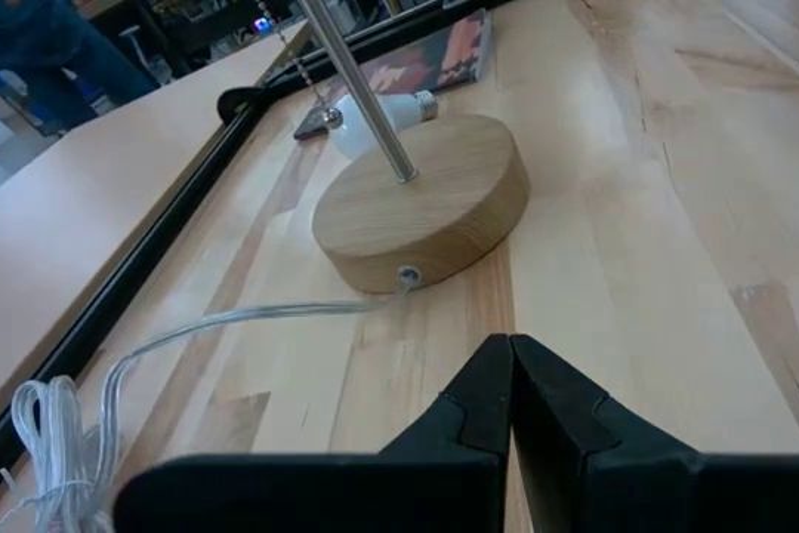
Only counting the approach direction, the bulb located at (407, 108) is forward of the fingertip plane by 33.6 cm.
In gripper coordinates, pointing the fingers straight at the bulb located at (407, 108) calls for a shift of 6.1 cm left and 4.6 cm up.
